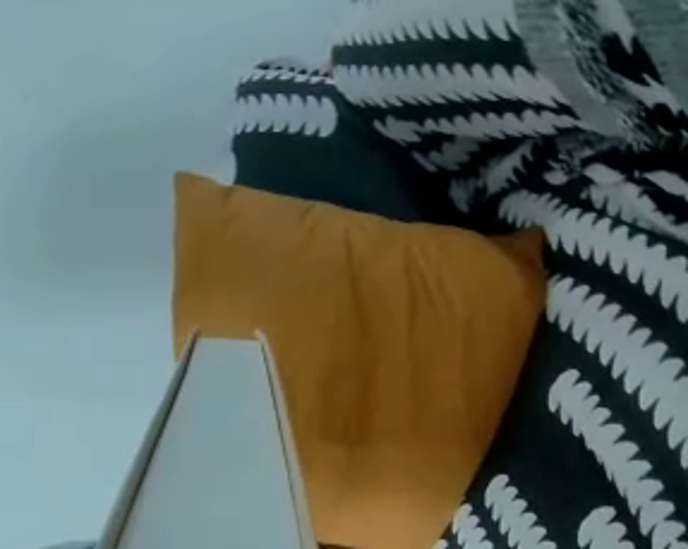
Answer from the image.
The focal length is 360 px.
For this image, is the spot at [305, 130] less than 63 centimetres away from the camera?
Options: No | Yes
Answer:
Yes
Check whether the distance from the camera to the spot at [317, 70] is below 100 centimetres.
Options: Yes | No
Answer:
Yes
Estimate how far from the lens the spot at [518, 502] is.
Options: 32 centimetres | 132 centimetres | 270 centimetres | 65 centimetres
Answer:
32 centimetres
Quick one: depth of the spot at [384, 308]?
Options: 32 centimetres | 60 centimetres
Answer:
32 centimetres
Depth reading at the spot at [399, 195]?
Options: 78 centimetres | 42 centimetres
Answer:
42 centimetres
